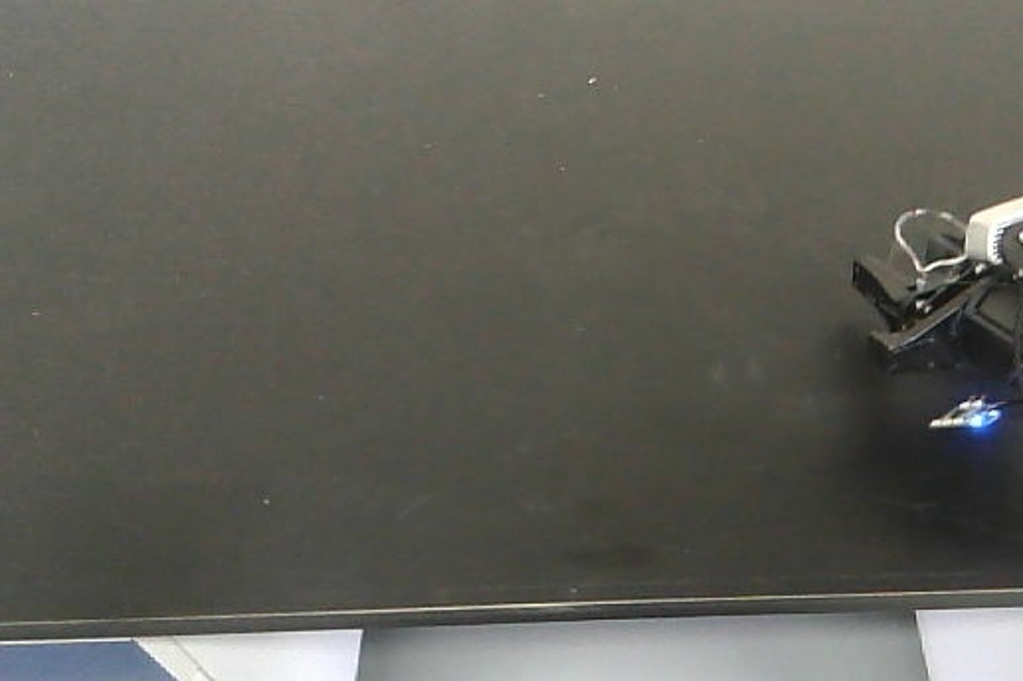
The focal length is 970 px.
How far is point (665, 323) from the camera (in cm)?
64.8
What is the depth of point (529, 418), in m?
0.59
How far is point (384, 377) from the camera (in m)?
0.61
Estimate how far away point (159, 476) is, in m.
0.57
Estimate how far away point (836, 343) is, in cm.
63.2
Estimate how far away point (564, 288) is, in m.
0.67
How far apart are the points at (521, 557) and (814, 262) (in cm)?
28.6
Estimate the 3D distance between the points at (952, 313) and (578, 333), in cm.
23.5
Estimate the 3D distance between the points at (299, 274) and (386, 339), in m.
0.09
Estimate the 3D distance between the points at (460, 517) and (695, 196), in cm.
29.6
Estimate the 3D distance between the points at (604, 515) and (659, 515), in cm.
3.2
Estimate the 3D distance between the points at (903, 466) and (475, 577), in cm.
25.7
